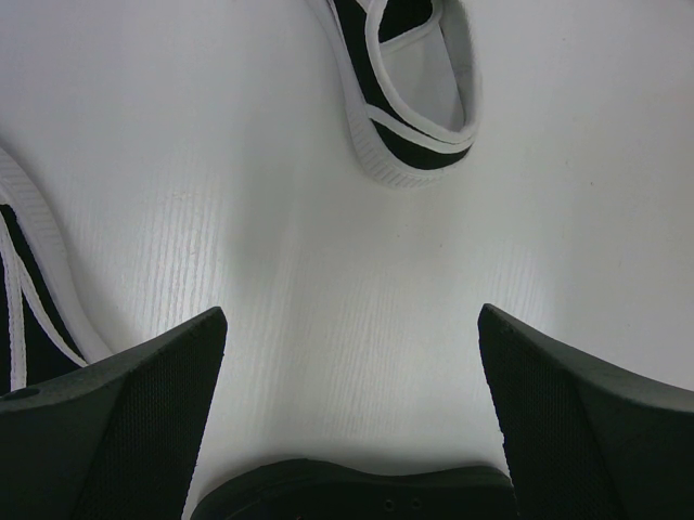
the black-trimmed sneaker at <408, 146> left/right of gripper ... Right
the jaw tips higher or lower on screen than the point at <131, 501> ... Higher
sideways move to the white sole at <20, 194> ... Left: 18.8 centimeters
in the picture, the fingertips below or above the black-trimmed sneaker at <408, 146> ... Below
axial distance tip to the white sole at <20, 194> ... 10.2 centimeters
